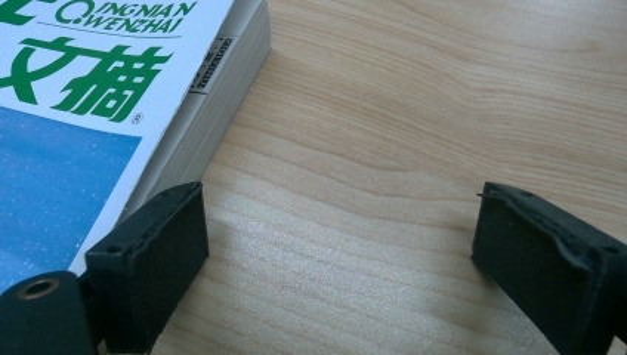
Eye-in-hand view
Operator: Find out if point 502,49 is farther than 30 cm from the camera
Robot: No.
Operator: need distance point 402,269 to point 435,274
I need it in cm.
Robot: That's roughly 1.0 cm.
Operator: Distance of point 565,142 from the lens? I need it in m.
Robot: 0.118 m or so.
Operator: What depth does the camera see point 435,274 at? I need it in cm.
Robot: Looks like 9.6 cm.
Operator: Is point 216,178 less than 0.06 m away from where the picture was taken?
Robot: No.
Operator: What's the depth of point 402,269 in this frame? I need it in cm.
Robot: Estimated at 9.6 cm.
